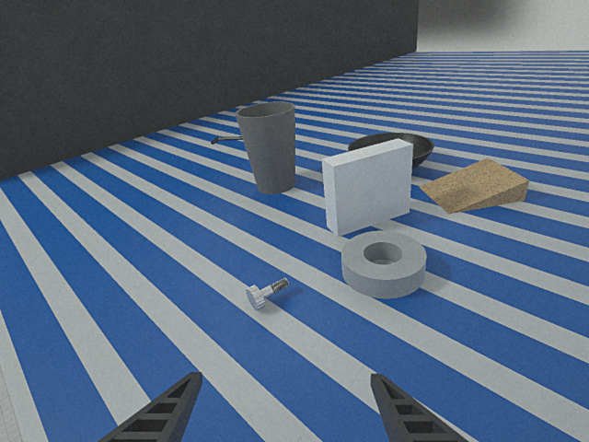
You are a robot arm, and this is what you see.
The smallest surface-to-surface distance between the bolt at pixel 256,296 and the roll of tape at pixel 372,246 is 5 cm.
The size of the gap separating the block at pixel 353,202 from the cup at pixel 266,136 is 10 cm.
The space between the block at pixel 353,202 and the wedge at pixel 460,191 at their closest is 4 cm.
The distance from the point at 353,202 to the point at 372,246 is 6 cm.
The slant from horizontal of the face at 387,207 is 90°.
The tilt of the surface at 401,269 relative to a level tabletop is 0°.
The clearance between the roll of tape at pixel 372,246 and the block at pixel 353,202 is 3 cm.
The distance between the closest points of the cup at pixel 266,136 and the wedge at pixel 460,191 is 15 cm.
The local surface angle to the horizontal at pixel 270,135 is 84°.
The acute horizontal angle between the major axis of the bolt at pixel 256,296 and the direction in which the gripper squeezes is 33°.
